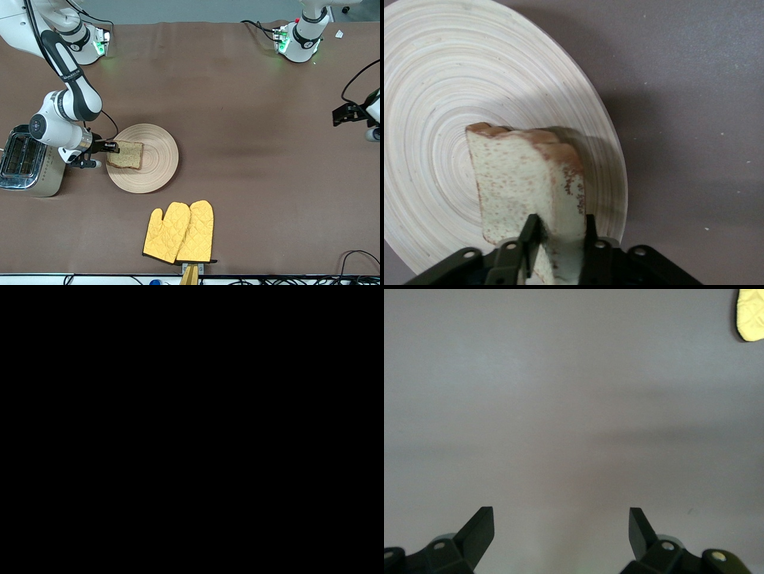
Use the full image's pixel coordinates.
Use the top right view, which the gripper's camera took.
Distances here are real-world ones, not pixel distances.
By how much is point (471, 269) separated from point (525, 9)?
19.1 centimetres

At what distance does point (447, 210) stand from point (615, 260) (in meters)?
0.222

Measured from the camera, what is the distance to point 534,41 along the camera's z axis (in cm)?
15.1

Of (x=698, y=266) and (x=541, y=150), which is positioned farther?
(x=698, y=266)

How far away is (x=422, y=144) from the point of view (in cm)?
24.3

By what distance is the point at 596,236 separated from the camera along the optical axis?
0.129 metres

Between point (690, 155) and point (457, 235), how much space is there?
10.13 inches

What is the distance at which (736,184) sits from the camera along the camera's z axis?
17.3 centimetres

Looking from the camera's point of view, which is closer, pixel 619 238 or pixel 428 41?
pixel 619 238

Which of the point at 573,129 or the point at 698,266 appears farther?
the point at 698,266

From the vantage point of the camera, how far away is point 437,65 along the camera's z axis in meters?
0.200

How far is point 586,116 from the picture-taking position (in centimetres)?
15.6

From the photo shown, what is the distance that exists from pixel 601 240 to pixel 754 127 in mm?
134

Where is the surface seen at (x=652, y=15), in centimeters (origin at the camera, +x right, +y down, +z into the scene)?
(5.5, -9.2, 16.3)

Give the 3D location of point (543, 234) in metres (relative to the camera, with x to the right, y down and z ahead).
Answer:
(-0.021, 0.058, 0.147)

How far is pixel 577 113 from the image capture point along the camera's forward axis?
161 mm

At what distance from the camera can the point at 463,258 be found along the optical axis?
0.347 ft

